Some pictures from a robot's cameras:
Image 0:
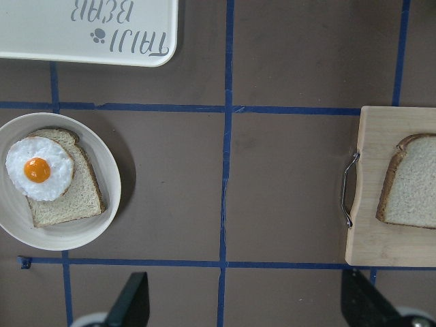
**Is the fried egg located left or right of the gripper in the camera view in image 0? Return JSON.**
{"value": "left"}

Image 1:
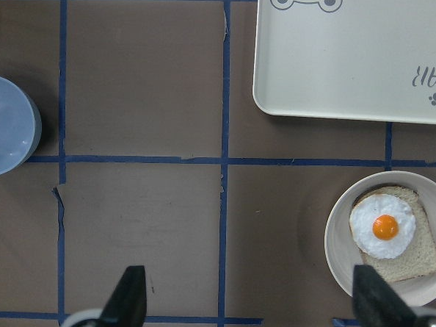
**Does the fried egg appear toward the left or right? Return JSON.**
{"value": "right"}

